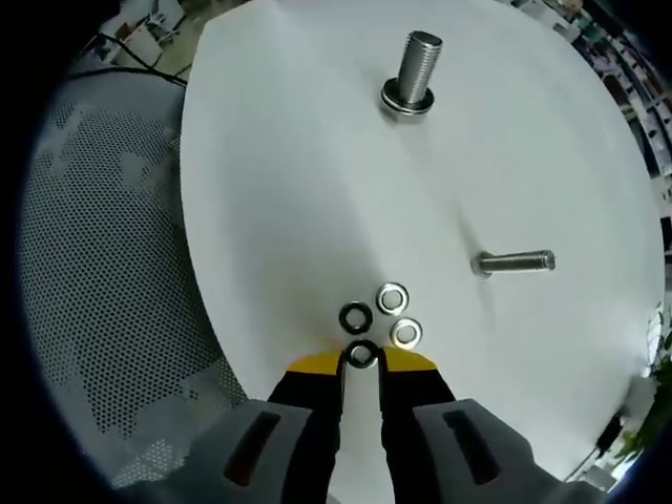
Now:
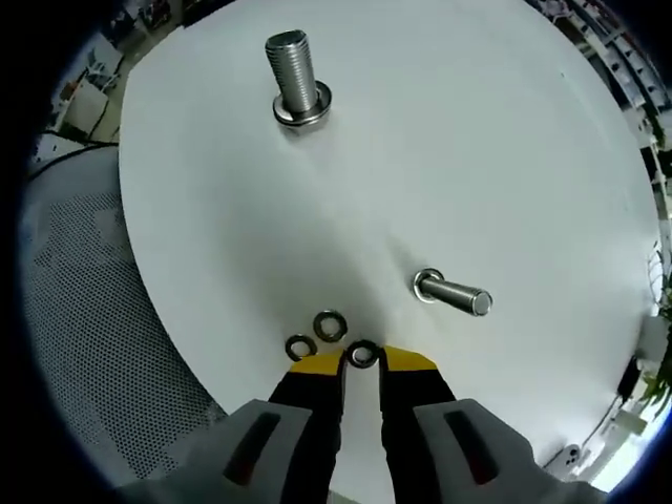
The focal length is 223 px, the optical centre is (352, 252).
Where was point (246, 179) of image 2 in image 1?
[341, 141]
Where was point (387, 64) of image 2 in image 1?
[469, 87]
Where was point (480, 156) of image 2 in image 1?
[531, 182]
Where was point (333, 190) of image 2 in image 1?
[420, 173]
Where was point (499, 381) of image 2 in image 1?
[515, 385]
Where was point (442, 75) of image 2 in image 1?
[510, 109]
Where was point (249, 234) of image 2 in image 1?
[336, 189]
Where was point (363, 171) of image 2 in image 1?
[446, 166]
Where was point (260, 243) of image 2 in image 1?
[346, 199]
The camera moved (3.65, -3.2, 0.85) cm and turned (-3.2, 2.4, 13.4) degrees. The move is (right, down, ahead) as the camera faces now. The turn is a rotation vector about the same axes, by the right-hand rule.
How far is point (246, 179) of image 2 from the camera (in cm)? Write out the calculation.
In image 1: (341, 141)
Lens distortion: too large to triangulate
Depth ~ 12.4 cm
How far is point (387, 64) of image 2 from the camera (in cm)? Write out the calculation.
In image 1: (469, 87)
Lens distortion: too large to triangulate
Depth ~ 13.0 cm
